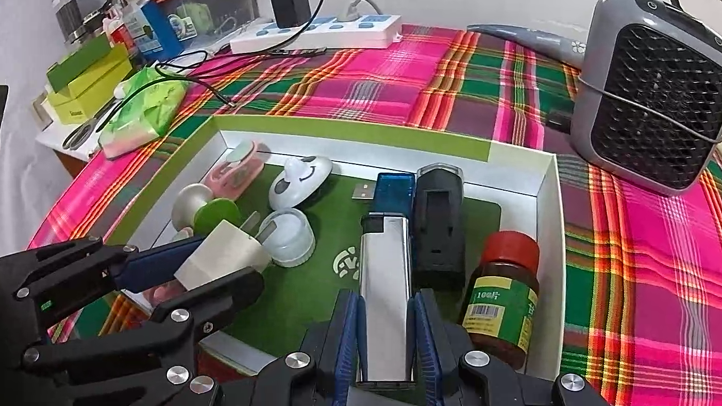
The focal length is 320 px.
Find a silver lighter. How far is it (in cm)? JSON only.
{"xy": [385, 335], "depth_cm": 11.3}
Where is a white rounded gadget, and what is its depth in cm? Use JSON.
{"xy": [302, 177], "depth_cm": 17.1}
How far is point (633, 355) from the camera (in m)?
0.111
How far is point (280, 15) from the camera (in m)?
0.360
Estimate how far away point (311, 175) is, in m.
0.172
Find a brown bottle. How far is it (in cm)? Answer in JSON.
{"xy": [503, 288], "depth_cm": 11.2}
